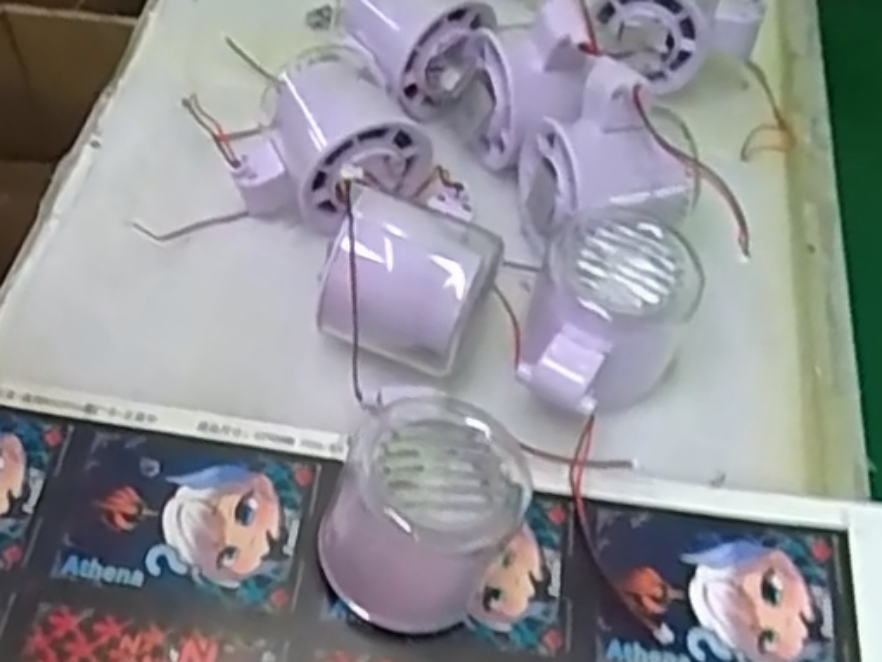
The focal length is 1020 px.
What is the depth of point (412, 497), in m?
0.300
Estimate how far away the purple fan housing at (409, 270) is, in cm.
38.7
